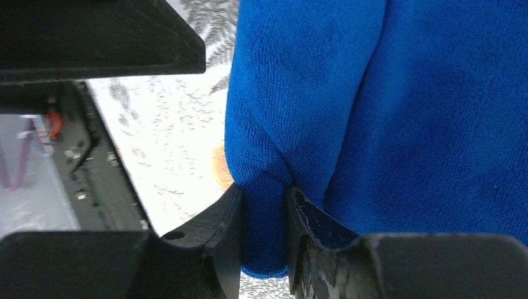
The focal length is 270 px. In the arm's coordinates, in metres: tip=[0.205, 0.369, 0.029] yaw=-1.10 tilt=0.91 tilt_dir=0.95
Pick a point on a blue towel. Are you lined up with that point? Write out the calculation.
Blue towel: at (377, 116)
Going straight down, the gripper lands at: (274, 180)
Error right in the image ≈ 0.054 m
Error up in the image ≈ 0.036 m
Image right, in the arm's axes = (cos(yaw), sin(yaw)) = (cos(-1.10), sin(-1.10)) = (0.454, -0.891)
Image up, in the arm's axes = (-sin(yaw), cos(yaw)) = (0.891, 0.454)
Move = error right * image right + error up * image up = 0.054 * (0.454, -0.891) + 0.036 * (0.891, 0.454) = (0.057, -0.032) m
Goal = tip + move = (0.205, 0.369) + (0.057, -0.032) = (0.262, 0.337) m
Distance to move = sqrt(0.057^2 + (-0.032)^2) = 0.065 m
Lined up (within 0.02 m)? 0.065 >= 0.02, so no
